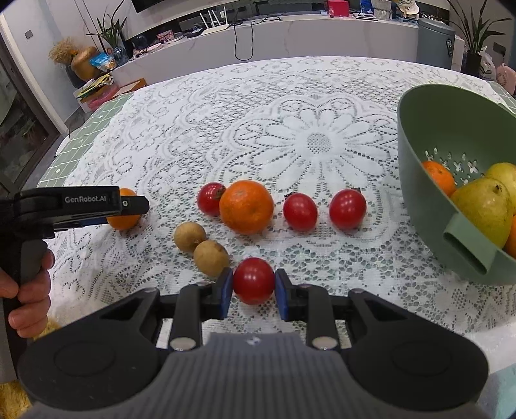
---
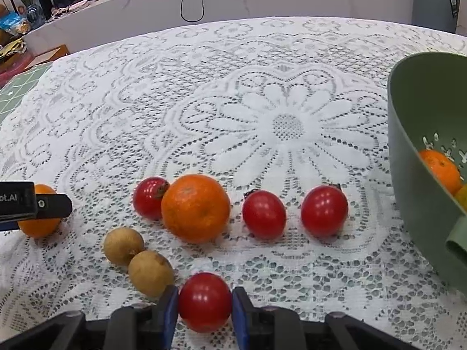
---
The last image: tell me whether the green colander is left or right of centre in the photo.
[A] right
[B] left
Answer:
A
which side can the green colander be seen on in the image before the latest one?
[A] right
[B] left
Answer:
A
